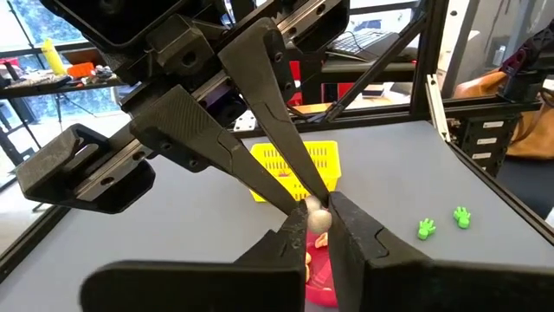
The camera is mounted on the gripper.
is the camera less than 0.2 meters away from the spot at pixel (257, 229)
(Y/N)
N
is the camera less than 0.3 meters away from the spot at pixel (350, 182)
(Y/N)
N
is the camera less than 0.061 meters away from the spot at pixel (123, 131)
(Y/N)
N
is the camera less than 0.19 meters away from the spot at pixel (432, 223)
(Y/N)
N
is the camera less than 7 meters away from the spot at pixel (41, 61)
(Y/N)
Y
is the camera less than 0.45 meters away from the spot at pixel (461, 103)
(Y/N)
N
